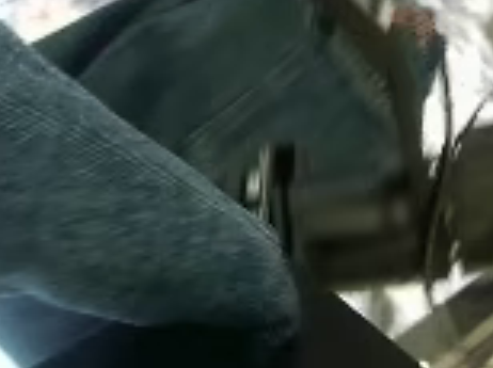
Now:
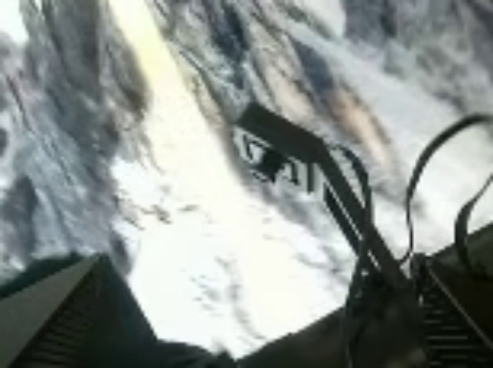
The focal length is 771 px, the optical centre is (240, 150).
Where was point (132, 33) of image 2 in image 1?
out of view
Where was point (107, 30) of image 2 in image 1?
out of view
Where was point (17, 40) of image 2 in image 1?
out of view
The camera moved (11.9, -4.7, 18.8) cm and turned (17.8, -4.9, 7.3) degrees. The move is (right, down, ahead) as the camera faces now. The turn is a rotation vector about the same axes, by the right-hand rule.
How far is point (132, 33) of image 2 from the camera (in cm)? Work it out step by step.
In image 1: out of view, so can't triangulate
Depth by eye ≈ 52.8 cm
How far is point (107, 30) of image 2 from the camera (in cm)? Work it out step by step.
In image 1: out of view, so can't triangulate
Depth by eye ≈ 51.8 cm
